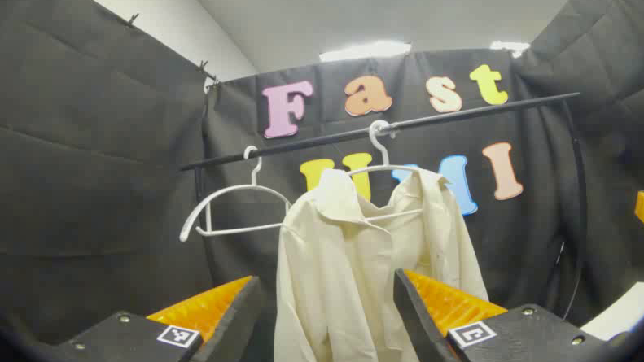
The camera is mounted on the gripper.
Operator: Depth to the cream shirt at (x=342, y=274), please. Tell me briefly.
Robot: That's 36.4 cm.
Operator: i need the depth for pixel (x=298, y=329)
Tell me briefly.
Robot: 33.5 cm.
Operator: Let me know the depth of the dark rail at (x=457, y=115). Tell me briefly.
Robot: That's 44.1 cm.
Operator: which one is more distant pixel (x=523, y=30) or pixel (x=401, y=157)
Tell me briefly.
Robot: Pixel (x=523, y=30).
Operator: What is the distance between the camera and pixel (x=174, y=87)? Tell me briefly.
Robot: Somewhere near 115.7 cm.
